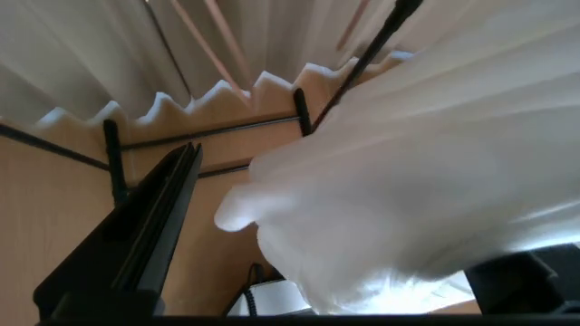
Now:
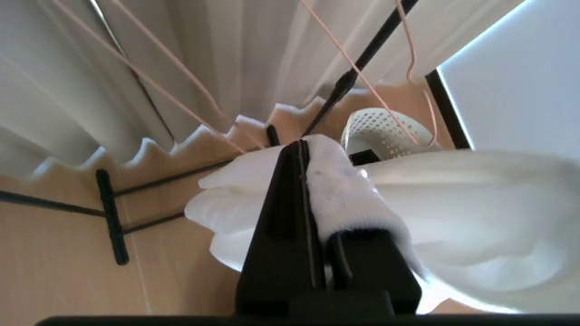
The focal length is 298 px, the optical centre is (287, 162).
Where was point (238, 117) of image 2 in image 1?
[263, 74]
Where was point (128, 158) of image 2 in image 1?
[140, 113]
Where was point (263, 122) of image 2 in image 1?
[290, 83]
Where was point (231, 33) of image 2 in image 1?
out of view
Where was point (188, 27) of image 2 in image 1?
out of view
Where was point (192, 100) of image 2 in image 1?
[210, 44]
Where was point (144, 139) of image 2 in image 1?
[158, 94]
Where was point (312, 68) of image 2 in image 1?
[353, 15]
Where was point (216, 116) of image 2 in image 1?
[237, 69]
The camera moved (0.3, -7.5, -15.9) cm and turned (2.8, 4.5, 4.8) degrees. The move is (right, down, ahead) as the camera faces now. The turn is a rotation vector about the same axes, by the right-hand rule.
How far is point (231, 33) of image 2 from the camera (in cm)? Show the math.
In image 1: out of view, so can't triangulate
Depth by eye: about 79.9 cm
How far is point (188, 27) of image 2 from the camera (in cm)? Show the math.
In image 1: out of view, so can't triangulate
Depth by eye: about 72.3 cm
